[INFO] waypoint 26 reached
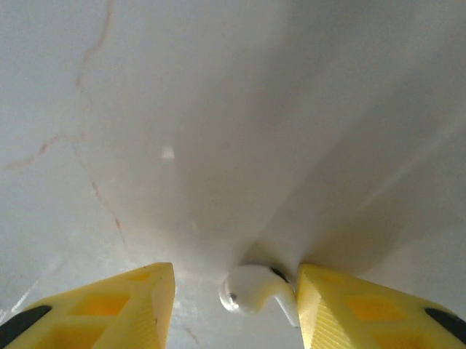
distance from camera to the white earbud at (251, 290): 9.0 cm
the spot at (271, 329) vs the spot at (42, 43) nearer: the spot at (42, 43)
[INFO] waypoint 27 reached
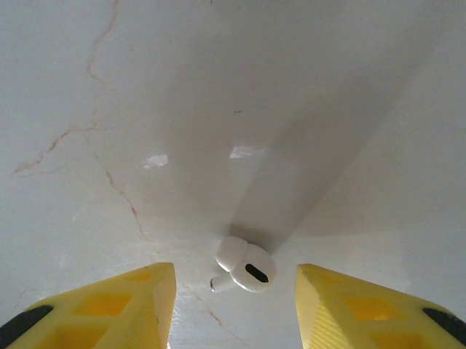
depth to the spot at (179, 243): 11.3 cm
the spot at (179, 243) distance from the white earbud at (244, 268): 2.8 cm
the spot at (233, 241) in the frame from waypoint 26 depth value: 9.2 cm
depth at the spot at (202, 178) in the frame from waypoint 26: 8.0 cm
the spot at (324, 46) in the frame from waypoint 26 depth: 5.3 cm
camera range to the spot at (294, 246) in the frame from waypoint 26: 8.6 cm
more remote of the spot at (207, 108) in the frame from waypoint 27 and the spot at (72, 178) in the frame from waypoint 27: the spot at (72, 178) in the frame from waypoint 27
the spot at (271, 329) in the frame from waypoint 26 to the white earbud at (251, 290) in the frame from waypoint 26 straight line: 4.0 cm
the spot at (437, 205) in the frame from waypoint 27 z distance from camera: 8.7 cm
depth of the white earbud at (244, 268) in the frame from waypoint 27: 10.1 cm
